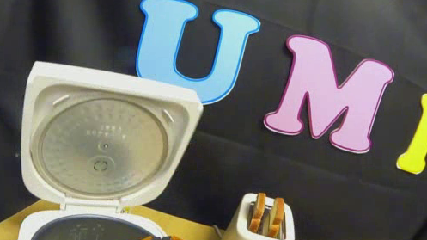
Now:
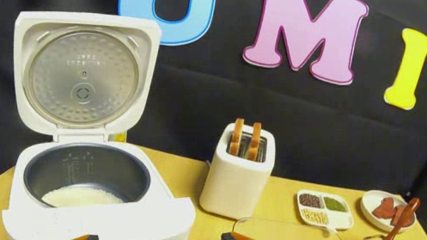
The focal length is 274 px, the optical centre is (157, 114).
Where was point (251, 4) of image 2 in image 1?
[278, 66]
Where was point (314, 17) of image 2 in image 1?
[340, 83]
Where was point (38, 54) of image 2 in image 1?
[53, 119]
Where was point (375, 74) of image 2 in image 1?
[391, 141]
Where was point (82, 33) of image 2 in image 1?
[108, 101]
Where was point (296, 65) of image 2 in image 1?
[317, 134]
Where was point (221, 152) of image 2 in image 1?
[241, 228]
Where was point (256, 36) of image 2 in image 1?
[280, 102]
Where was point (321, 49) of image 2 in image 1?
[343, 117]
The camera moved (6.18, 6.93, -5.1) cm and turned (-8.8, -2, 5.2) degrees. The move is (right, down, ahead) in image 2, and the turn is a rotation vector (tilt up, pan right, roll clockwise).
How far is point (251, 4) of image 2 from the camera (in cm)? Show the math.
In image 1: (278, 66)
Lens distortion: too large to triangulate
Depth by eye ≈ 65.6 cm
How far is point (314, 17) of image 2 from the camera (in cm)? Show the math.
In image 1: (340, 83)
Lens distortion: too large to triangulate
Depth by eye ≈ 61.7 cm
